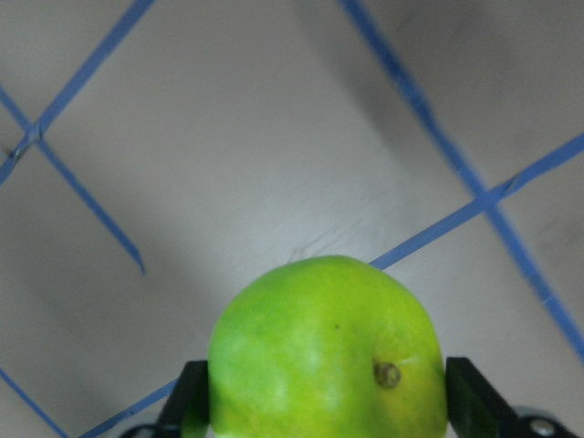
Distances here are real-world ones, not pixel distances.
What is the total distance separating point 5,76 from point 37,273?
17.1cm

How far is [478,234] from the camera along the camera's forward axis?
0.285 m

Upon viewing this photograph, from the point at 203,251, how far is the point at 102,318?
5.16 inches

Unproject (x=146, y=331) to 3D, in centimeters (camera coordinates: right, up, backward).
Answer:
(-13.2, -10.1, -38.0)

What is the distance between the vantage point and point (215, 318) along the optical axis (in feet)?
1.173

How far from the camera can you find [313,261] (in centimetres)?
14.9

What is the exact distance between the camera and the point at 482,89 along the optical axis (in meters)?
0.254

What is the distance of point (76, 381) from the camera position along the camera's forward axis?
1.395ft

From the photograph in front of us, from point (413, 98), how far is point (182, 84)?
0.155 metres

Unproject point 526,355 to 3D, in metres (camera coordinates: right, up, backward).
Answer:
(0.169, -0.099, -0.308)

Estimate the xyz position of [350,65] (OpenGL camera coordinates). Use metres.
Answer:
(0.035, 0.096, -0.265)

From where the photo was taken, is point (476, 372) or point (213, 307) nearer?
point (476, 372)

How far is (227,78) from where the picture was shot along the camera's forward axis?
285 mm

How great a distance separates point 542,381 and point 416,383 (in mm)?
244

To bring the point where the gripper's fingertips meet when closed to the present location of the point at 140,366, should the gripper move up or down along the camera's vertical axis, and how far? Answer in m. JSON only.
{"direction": "down", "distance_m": 0.081}

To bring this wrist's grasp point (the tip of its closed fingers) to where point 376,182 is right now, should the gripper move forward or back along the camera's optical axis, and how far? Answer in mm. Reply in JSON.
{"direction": "forward", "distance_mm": 127}

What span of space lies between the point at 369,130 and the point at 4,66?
0.911ft

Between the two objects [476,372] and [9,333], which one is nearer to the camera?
[476,372]

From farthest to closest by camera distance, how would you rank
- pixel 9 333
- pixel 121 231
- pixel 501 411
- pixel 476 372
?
pixel 9 333
pixel 121 231
pixel 476 372
pixel 501 411

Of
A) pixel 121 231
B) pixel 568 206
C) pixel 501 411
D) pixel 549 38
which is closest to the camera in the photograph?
pixel 501 411

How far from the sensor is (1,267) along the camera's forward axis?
393 millimetres

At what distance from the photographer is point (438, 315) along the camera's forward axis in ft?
1.025

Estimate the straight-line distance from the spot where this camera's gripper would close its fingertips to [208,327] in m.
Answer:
0.222

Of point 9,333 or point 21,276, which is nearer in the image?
point 21,276

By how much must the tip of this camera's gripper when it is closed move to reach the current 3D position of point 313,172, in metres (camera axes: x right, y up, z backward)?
(0.002, 0.090, -0.135)

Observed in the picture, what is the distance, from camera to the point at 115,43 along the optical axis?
11.56 inches

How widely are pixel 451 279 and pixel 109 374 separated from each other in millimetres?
329
